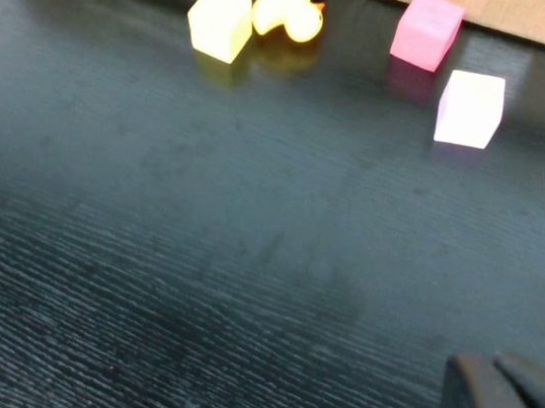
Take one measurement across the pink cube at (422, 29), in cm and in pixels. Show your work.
Physical size ≈ 4.5 cm
Edges: (400, 19), (452, 42)
Size in the image = sqrt((452 - 400)^2 + (42 - 19)^2) = 57 px
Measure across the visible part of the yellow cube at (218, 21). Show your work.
Physical size ≈ 5.5 cm
Edges: (190, 9), (251, 36)
Size in the image = sqrt((251 - 190)^2 + (36 - 9)^2) = 67 px
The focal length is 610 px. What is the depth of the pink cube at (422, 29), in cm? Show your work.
Depth = focal length * physical size / size in the image = 610 * 4.5 / 57 = 48.2 cm
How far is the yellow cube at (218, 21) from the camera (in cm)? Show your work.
Depth = focal length * physical size / size in the image = 610 * 5.5 / 67 = 50.1 cm
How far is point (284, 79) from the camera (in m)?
0.486
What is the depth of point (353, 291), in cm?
40.9
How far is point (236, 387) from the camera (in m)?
0.379
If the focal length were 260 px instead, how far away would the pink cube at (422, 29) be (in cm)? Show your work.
Depth = focal length * physical size / size in the image = 260 * 4.5 / 57 = 20.5 cm
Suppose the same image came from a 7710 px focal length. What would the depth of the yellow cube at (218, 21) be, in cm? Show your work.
Depth = focal length * physical size / size in the image = 7710 * 5.5 / 67 = 632.9 cm
